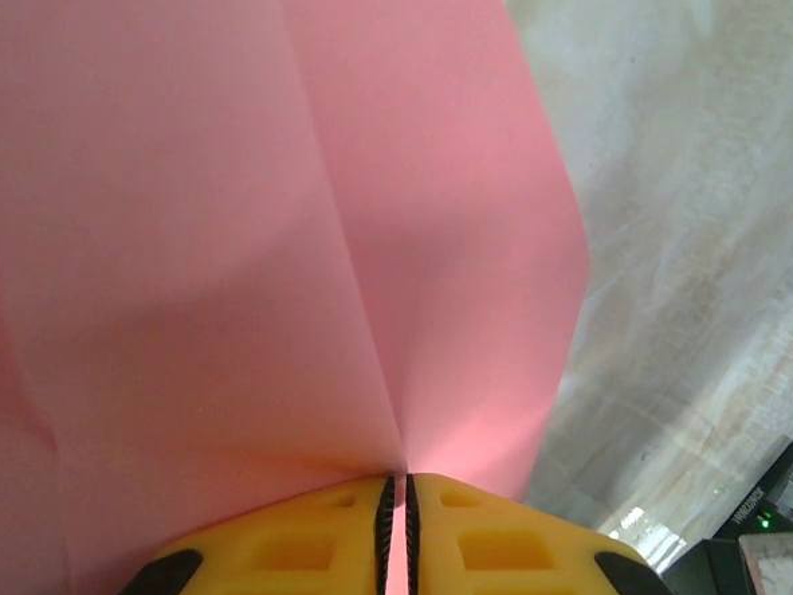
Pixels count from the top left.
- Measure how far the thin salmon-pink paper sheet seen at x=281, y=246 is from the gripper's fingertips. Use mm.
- 53 millimeters
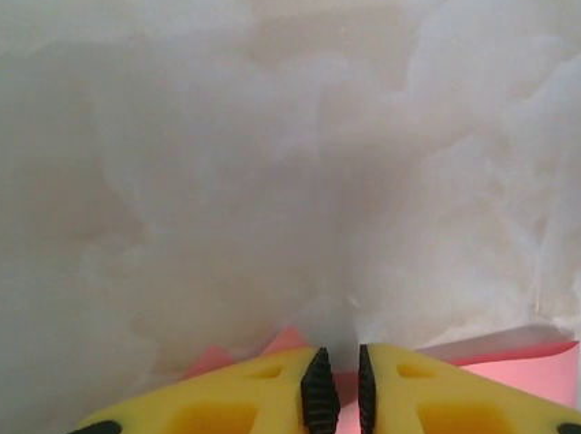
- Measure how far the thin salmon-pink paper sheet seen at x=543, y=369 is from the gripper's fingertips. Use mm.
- 48 millimeters
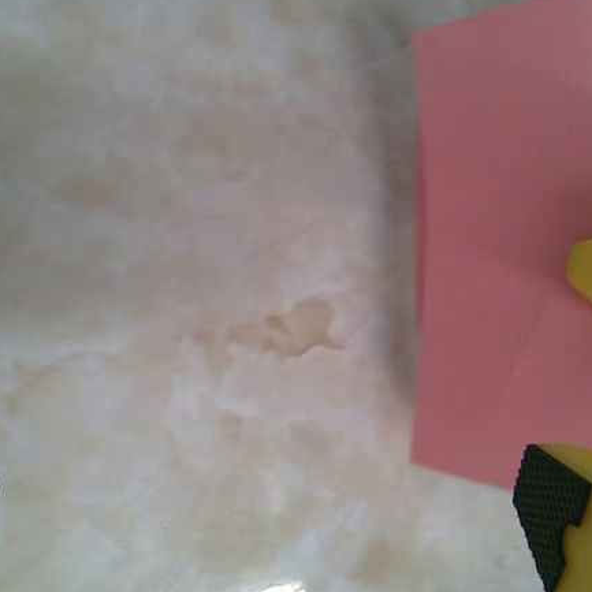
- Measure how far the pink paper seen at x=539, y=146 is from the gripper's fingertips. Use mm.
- 195 millimeters
